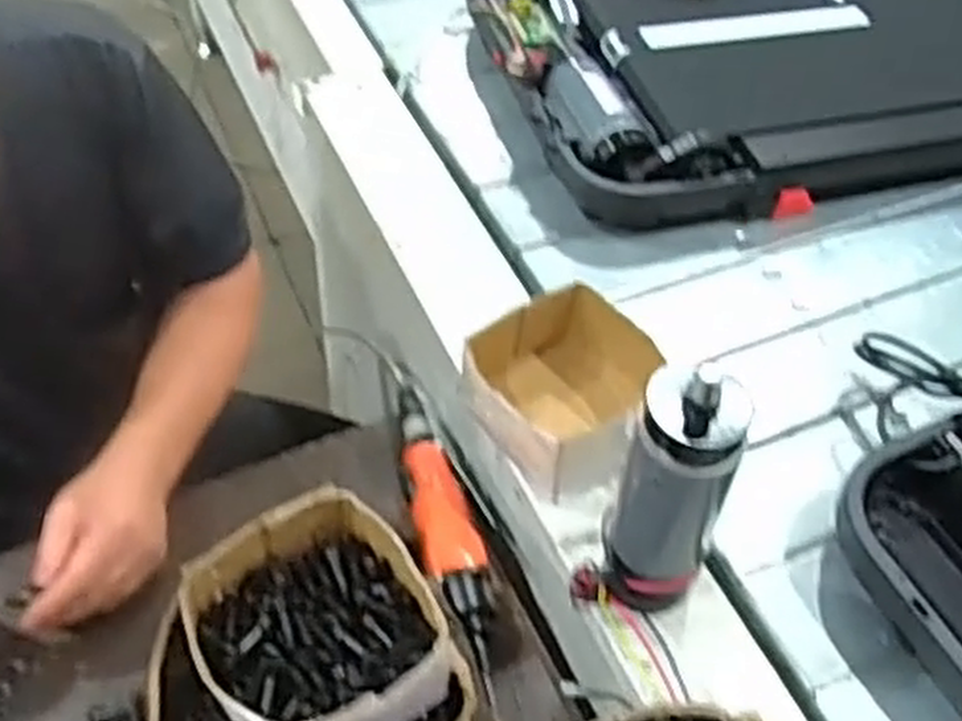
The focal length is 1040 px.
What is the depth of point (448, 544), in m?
0.854
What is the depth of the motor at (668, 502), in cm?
71.1
